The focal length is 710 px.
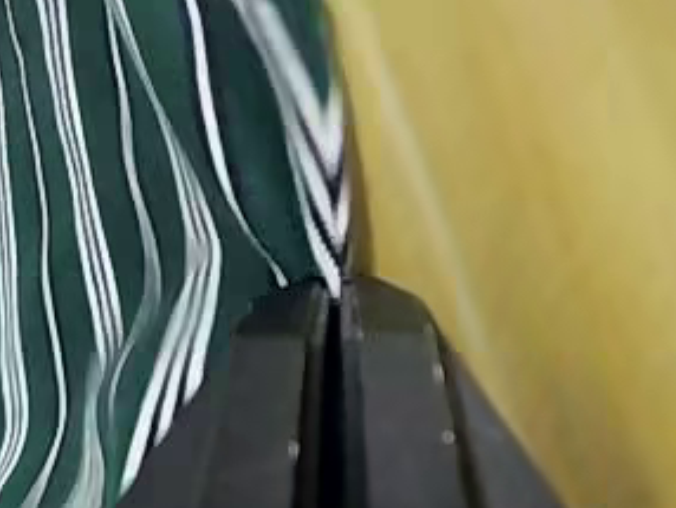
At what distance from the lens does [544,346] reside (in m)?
0.10

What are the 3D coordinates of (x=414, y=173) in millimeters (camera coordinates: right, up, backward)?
(12, 12, -108)

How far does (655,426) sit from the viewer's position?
0.296 feet

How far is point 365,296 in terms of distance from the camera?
0.09 meters

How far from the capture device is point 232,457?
6.5 centimetres

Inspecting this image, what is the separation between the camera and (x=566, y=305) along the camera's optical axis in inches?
3.74

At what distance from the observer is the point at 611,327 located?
9.3cm

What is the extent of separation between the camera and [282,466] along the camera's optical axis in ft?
0.21

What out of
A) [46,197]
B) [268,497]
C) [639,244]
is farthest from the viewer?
[46,197]

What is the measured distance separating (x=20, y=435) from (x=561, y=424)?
110 mm

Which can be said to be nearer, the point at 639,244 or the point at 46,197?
the point at 639,244

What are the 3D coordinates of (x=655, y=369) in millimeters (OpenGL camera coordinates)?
(39, -14, -91)

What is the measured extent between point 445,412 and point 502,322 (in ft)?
0.10

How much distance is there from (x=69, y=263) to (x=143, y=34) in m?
0.05

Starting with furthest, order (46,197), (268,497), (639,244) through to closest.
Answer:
(46,197)
(639,244)
(268,497)

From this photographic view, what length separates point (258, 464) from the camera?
65mm

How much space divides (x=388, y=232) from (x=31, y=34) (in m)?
0.11

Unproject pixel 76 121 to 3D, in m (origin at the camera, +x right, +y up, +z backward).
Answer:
(-0.056, 0.028, -0.149)

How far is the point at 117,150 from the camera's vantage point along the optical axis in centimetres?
13.9

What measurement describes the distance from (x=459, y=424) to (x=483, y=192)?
0.138 feet

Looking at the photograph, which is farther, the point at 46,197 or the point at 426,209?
the point at 46,197

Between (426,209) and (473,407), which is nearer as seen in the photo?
(473,407)

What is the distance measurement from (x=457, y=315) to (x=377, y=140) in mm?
29
